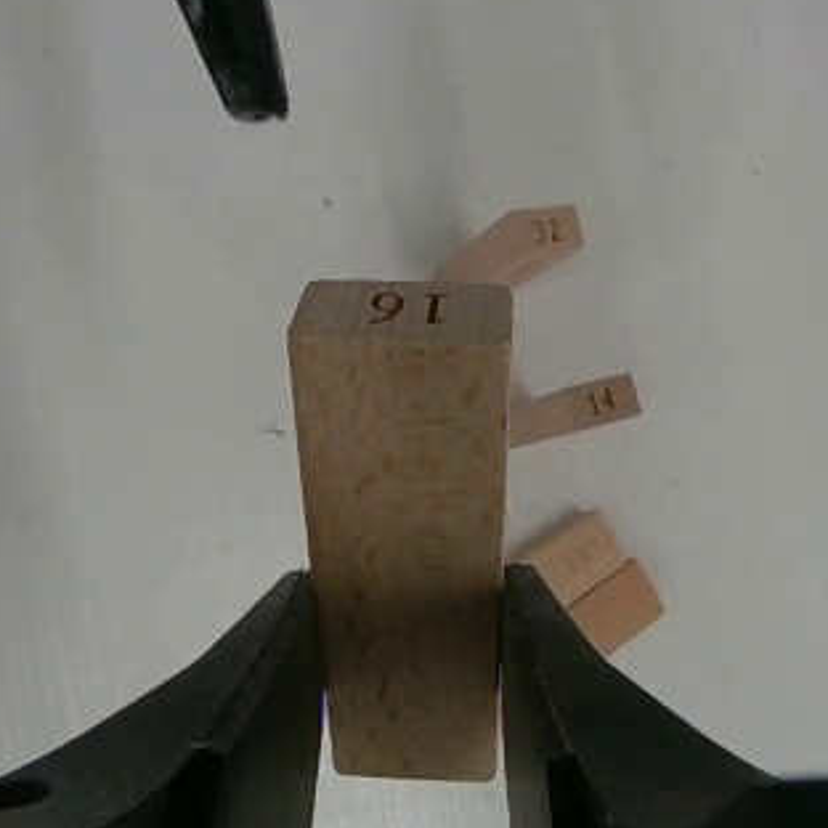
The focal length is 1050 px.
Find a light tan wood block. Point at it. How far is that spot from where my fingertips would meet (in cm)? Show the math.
Where the fingertips would meet: at (414, 594), depth ≈ 14.9 cm
Light tan wood block: at (402, 364), depth ≈ 11.7 cm
Forward = object depth - fingertip depth = 11.7 - 14.9 = -3.2 cm
Right of the fingertips ≈ 0.0 cm
Down from the fingertips ≈ -3.0 cm
Straight-line distance = √(forward² + right² + down²) = √((-3.2)² + 0.0² + (-3.0)²) = 4.4 cm
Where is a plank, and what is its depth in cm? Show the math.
Pixel: (579, 555)
Edge pixels: (552, 528), (592, 587)
Span in the image = √((592 - 552)² + (587 - 528)²) = 71 px
Actual span ≈ 2.7 cm
Distance from the camera = focal length × actual span / span in the image = 1050 × 2.7 / 71 = 39.9 cm
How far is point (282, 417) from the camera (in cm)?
37.6
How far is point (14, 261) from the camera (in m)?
0.35
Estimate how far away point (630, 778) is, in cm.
7.6
